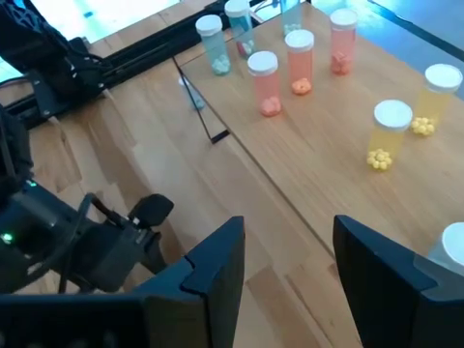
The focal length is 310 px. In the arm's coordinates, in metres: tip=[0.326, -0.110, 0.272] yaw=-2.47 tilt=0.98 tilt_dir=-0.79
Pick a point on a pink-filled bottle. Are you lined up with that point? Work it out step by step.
Pink-filled bottle: pixel (263, 59)
Spot straight below the gripper: (308, 311)
Offset right in the picture ≈ -0.022 m
Offset up in the picture ≈ 0.194 m
Picture right, in the arm's axes = (cos(yaw), sin(yaw)) = (cos(-2.47), sin(-2.47)) = (-0.783, -0.622)
Picture up, in the arm's axes = (-sin(yaw), cos(yaw)) = (0.622, -0.783)
Move = offset right · picture right + offset up · picture up = -0.022 · (-0.783, -0.622) + 0.194 · (0.622, -0.783) = (0.138, -0.138) m
Goal = tip + move = (0.326, -0.110) + (0.138, -0.138) = (0.464, -0.248) m
Distance to move = √(0.138² + (-0.138)²) = 0.195 m
Lined up (within 0.02 m)? 0.195 ≥ 0.02, so no
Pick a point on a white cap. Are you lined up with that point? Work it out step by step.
White cap: pixel (391, 110)
Spot straight below the gripper: (308, 311)
Offset right in the picture ≈ 0.072 m
Offset up in the picture ≈ 0.121 m
Picture right, in the arm's axes = (cos(yaw), sin(yaw)) = (cos(-2.47), sin(-2.47)) = (-0.783, -0.622)
Picture up, in the arm's axes = (-sin(yaw), cos(yaw)) = (0.622, -0.783)
Move = offset right · picture right + offset up · picture up = 0.072 · (-0.783, -0.622) + 0.121 · (0.622, -0.783) = (0.019, -0.140) m
Goal = tip + move = (0.326, -0.110) + (0.019, -0.140) = (0.345, -0.250) m
Distance to move = √(0.019² + (-0.140)²) = 0.141 m
Lined up (within 0.02 m)? 0.141 ≥ 0.02, so no
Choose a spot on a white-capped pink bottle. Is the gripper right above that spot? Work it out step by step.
White-capped pink bottle: pixel (342, 17)
Spot straight below the gripper: (308, 311)
Offset right in the picture ≈ 0.052 m
Offset up in the picture ≈ 0.241 m
Picture right, in the arm's axes = (cos(yaw), sin(yaw)) = (cos(-2.47), sin(-2.47)) = (-0.783, -0.622)
Picture up, in the arm's axes = (-sin(yaw), cos(yaw)) = (0.622, -0.783)
Move = offset right · picture right + offset up · picture up = 0.052 · (-0.783, -0.622) + 0.241 · (0.622, -0.783) = (0.109, -0.221) m
Goal = tip + move = (0.326, -0.110) + (0.109, -0.221) = (0.435, -0.331) m
Distance to move = √(0.109² + (-0.221)²) = 0.246 m
Lined up (within 0.02 m)? 0.246 ≥ 0.02, so no
